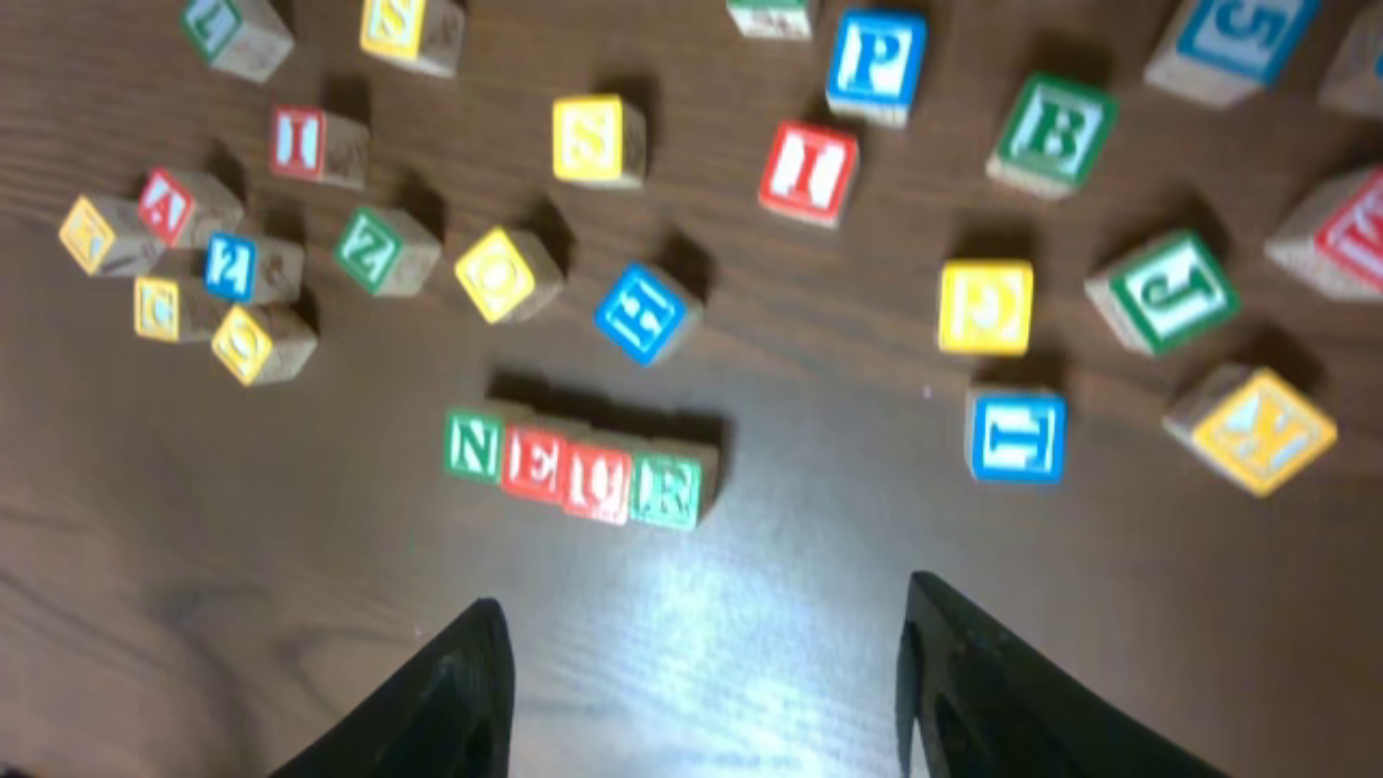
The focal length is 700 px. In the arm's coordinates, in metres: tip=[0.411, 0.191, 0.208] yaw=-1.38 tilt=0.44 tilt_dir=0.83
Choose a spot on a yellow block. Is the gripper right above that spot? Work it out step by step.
Yellow block: at (986, 284)
Where the gripper would land: (824, 430)
Error right in the image: about 0.058 m
Error up in the image: about 0.059 m
Image right, in the arm's axes = (cos(yaw), sin(yaw)) = (cos(-1.38), sin(-1.38)) = (0.190, -0.982)
Image up, in the arm's axes = (-sin(yaw), cos(yaw)) = (0.982, 0.190)
Move = error right * image right + error up * image up = 0.058 * (0.190, -0.982) + 0.059 * (0.982, 0.190) = (0.069, -0.046) m
Target = tip + move = (0.411, 0.191) + (0.069, -0.046) = (0.480, 0.145) m
Distance to move = sqrt(0.069^2 + (-0.046)^2) = 0.083 m
Lined up (within 0.02 m)? 0.083 >= 0.02, so no
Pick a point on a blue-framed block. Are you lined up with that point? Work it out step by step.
Blue-framed block: at (1016, 420)
Where the gripper would land: (824, 430)
Error right in the image: about 0.070 m
Error up in the image: about 0.011 m
Image right, in the arm's axes = (cos(yaw), sin(yaw)) = (cos(-1.38), sin(-1.38)) = (0.190, -0.982)
Image up, in the arm's axes = (-sin(yaw), cos(yaw)) = (0.982, 0.190)
Move = error right * image right + error up * image up = 0.070 * (0.190, -0.982) + 0.011 * (0.982, 0.190) = (0.024, -0.067) m
Target = tip + move = (0.411, 0.191) + (0.024, -0.067) = (0.435, 0.124) m
Distance to move = sqrt(0.024^2 + (-0.067)^2) = 0.071 m
Lined up (within 0.02 m)? 0.071 >= 0.02, so no
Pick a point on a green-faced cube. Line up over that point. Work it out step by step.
Green-faced cube: at (1064, 117)
Where the gripper would land: (824, 430)
Error right in the image: about 0.081 m
Error up in the image: about 0.115 m
Image right, in the arm's axes = (cos(yaw), sin(yaw)) = (cos(-1.38), sin(-1.38)) = (0.190, -0.982)
Image up, in the arm's axes = (-sin(yaw), cos(yaw)) = (0.982, 0.190)
Move = error right * image right + error up * image up = 0.081 * (0.190, -0.982) + 0.115 * (0.982, 0.190) = (0.128, -0.058) m
Target = tip + move = (0.411, 0.191) + (0.128, -0.058) = (0.539, 0.133) m
Distance to move = sqrt(0.128^2 + (-0.058)^2) = 0.141 m
Lined up before the move (within 0.02 m)? 0.141 >= 0.02, so no
